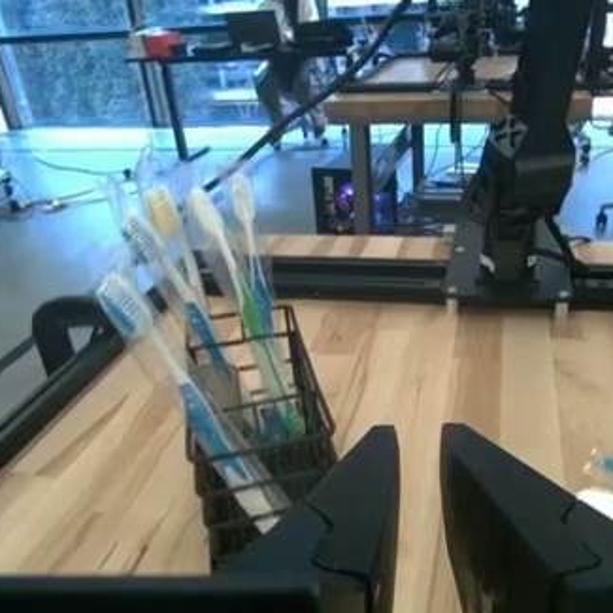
Could you tell me how far to the left or right the plastic-wrapped toothbrush at <219, 257> is from the fingers? (Unit: centimeters) Format: JSON Use signs: + is right.

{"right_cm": -10.6}

Tell me how far into the scene the plastic-wrapped toothbrush at <219, 257> sits, measured from the camera. (Unit: centimeters) Format: JSON

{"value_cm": 39.1}

